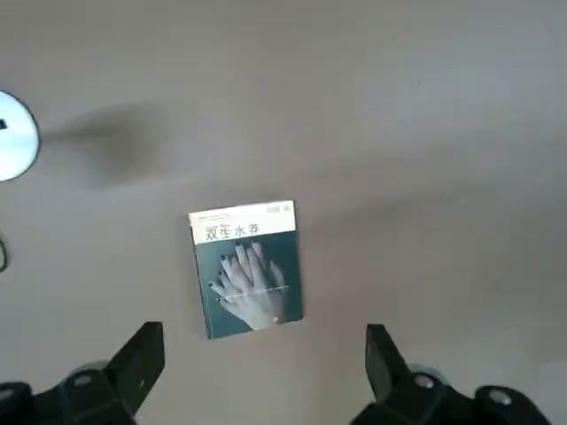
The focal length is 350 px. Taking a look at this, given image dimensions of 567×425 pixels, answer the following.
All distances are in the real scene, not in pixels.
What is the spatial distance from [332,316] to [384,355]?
20.47 inches

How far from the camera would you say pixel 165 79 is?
1.711 ft

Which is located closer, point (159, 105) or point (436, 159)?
point (159, 105)

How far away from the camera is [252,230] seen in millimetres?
553

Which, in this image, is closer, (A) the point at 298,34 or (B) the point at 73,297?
(A) the point at 298,34

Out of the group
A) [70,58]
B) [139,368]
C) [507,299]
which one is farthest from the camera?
[507,299]

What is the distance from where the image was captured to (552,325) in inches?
25.44

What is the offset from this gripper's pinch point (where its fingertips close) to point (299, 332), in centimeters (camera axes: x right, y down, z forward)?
(3.5, 15.5, 45.7)

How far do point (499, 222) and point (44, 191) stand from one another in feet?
2.500

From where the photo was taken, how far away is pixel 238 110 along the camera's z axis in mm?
538

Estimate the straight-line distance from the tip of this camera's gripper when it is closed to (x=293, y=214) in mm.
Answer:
411

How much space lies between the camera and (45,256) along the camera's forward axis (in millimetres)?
554

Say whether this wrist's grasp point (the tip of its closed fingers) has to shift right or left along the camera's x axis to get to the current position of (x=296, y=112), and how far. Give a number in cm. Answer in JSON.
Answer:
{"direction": "right", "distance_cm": 2.6}

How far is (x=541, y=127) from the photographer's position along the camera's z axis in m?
0.579

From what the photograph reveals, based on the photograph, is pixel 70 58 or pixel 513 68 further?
pixel 513 68

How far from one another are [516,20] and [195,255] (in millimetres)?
635

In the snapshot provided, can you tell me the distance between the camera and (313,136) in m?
0.554

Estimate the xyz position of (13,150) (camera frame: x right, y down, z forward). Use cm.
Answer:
(-41.2, -10.2, 51.7)

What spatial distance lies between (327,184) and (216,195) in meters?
0.183

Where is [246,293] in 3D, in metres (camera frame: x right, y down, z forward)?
(-0.063, 0.125, 0.566)

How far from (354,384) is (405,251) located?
0.881ft

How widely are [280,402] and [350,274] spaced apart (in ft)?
0.897

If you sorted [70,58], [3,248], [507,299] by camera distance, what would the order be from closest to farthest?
[70,58]
[3,248]
[507,299]

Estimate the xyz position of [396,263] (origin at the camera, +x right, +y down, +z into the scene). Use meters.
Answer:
(0.195, 0.081, 0.602)

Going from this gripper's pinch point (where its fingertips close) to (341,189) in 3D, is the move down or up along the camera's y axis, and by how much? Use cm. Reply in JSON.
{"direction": "up", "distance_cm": 9.8}

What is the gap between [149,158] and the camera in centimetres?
54.1

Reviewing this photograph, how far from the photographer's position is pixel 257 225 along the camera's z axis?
1.814 ft
